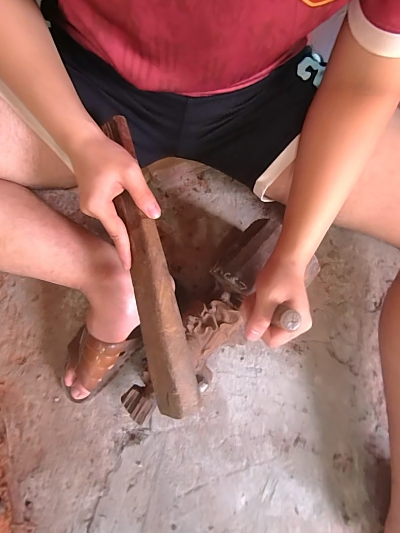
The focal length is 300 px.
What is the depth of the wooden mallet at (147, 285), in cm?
34.6
